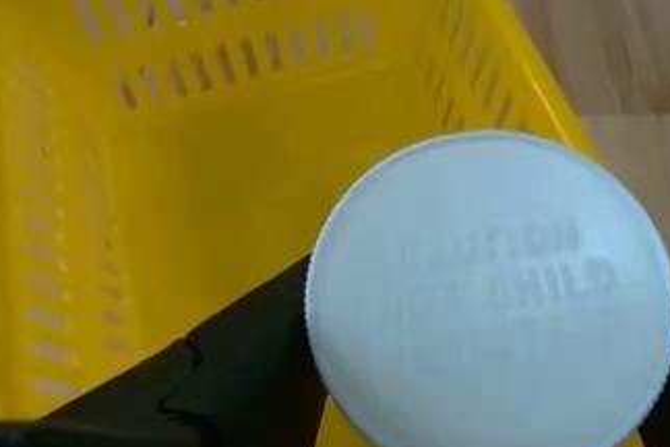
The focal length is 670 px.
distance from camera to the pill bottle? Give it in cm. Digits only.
7.6

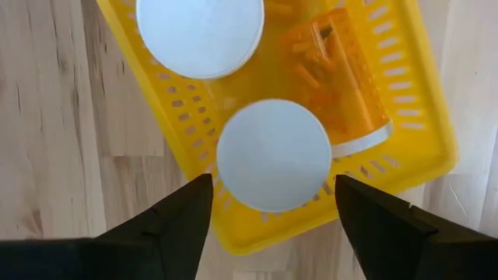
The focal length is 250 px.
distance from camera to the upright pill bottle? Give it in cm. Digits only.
9.5

